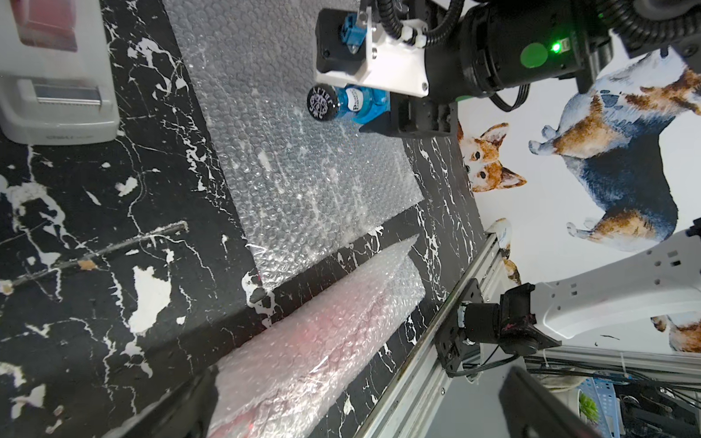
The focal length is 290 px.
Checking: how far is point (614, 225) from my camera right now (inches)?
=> Estimated at 23.5 inches.
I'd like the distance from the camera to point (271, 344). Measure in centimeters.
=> Roughly 21.7 centimeters.
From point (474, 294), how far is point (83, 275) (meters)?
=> About 0.573 meters, straight-line.
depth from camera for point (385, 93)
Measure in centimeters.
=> Around 23.9 centimeters.
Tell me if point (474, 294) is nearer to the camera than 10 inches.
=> no
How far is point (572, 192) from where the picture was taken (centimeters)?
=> It's roughly 62.4 centimeters from the lens.
